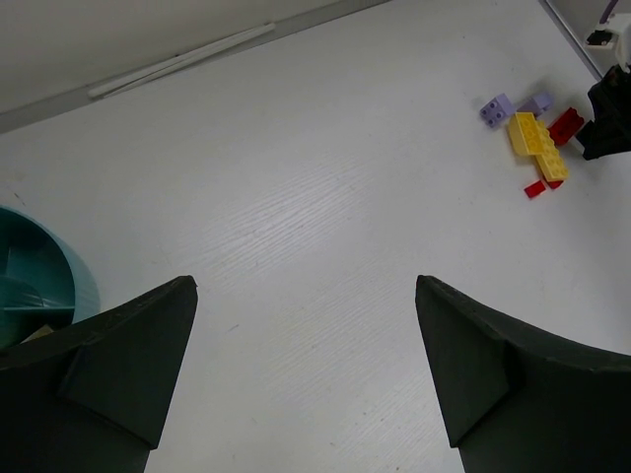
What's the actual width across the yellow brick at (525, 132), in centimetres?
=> About 4.0 centimetres
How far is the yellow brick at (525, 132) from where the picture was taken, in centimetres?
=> About 52.2 centimetres
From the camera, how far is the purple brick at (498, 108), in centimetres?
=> About 51.3 centimetres
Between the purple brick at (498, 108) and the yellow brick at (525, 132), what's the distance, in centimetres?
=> About 5.1 centimetres
